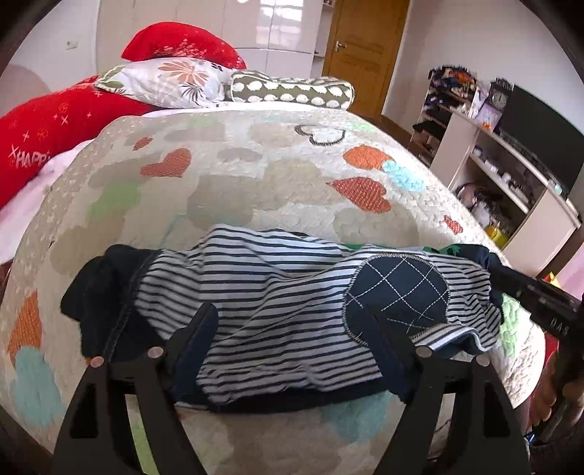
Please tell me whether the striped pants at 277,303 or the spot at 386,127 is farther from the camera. Between the striped pants at 277,303 and the spot at 386,127, the greater distance from the camera belongs to the spot at 386,127.
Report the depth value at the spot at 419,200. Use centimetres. The camera is separated from the spot at 419,200 by 31.6 centimetres.
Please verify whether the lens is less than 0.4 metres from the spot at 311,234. yes
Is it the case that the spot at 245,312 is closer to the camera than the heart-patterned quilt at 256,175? yes
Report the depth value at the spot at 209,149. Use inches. The range from the camera to the spot at 209,149 is 13.3 inches.
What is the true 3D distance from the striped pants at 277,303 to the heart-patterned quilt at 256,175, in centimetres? The striped pants at 277,303 and the heart-patterned quilt at 256,175 are 21.0 centimetres apart.
